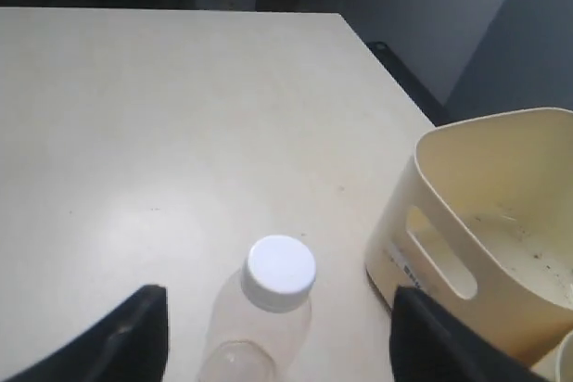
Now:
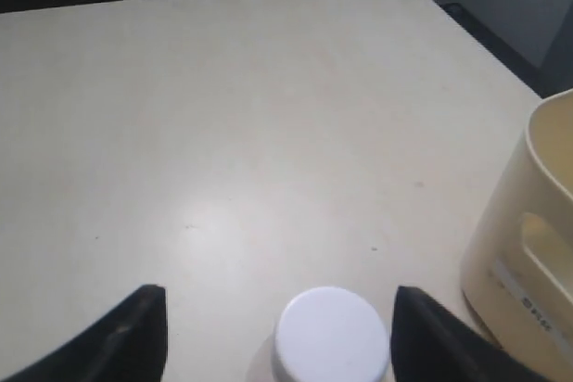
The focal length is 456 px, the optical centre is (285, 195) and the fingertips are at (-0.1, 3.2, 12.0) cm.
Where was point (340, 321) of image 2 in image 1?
[286, 254]
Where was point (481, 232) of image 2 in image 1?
[381, 221]
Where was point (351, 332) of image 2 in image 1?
[293, 260]
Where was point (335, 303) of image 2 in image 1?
[283, 244]
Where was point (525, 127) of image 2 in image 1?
[414, 147]
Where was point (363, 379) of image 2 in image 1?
[299, 284]
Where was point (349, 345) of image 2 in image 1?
[291, 267]
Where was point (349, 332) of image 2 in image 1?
[291, 260]
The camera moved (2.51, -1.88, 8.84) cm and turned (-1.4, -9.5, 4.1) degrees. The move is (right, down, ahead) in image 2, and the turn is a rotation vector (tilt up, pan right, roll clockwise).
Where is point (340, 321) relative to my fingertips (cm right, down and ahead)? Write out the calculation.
In image 1: (286, 254)
Lens distortion: small
With the camera's turn undone = (286, 254) rotated by (1.4, 9.5, -4.1) degrees = (366, 241)
Shift in y = 241 − 321 = -80 px
Pixels from centre = 241 − 195 = 46 px
Depth = (focal length × move down − pixels from centre × move ahead) ÷ shift = (456 × (-1.88) − 46 × 8.84) ÷ (-80) = (-857.28 − 406.64) ÷ (-80) = -1263.92 ÷ (-80) = 15.8 cm
Right of the camera = (x − centre x) × depth ÷ focal length = (340 − 285) × 15.8 ÷ 456 = 1.9 cm
Down from the camera = (y − centre y) × depth ÷ focal length = (321 − 195) × 15.8 ÷ 456 = 4.4 cm
From the fingertips = (right, down, depth) − fingertips = (1.9, 4.4, 15.8) − (-0.1, 3.2, 12.0) = (2.0, 1.2, 3.8) cm
Between the fingers? no
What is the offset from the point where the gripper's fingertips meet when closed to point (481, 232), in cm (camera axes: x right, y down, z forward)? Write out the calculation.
In image 1: (381, 221)
Lens distortion: small
With the camera's turn undone = (381, 221) rotated by (1.4, 9.5, -4.1) degrees = (465, 201)
Shift in y = 201 − 232 = -31 px
Pixels from centre = 201 − 195 = 6 px
Depth = (focal length × move down − pixels from centre × move ahead) ÷ shift = (456 × (-1.88) − 6 × 8.84) ÷ (-31) = (-857.28 − 53.04) ÷ (-31) = -910.32 ÷ (-31) = 29.4 cm
Right of the camera = (x − centre x) × depth ÷ focal length = (481 − 285) × 29.4 ÷ 456 = 12.6 cm
Down from the camera = (y − centre y) × depth ÷ focal length = (232 − 195) × 29.4 ÷ 456 = 2.4 cm
From the fingertips = (right, down, depth) − fingertips = (12.6, 2.4, 29.4) − (-0.1, 3.2, 12.0) = (12.7, -0.8, 17.4) cm
Between the fingers? no
